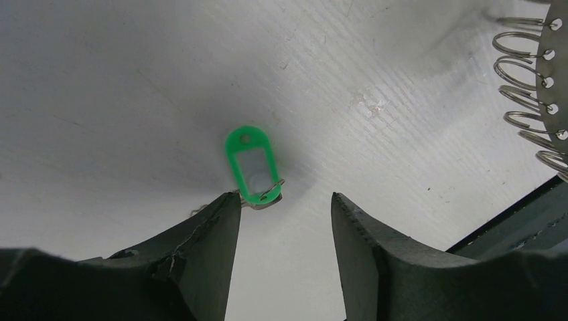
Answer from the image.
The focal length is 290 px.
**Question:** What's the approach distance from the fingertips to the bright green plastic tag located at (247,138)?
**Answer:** ~1.7 cm

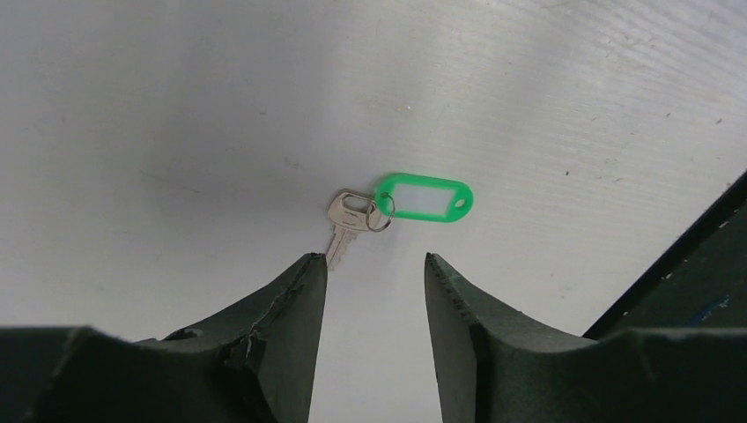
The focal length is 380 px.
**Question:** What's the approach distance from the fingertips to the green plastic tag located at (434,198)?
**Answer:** ~4.2 cm

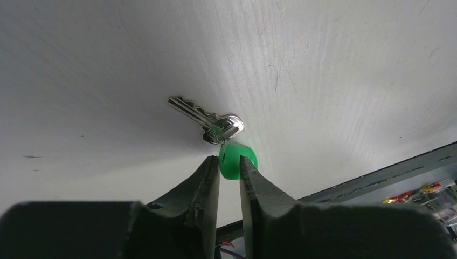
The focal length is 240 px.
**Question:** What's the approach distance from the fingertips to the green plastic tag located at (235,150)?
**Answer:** ~0.7 cm

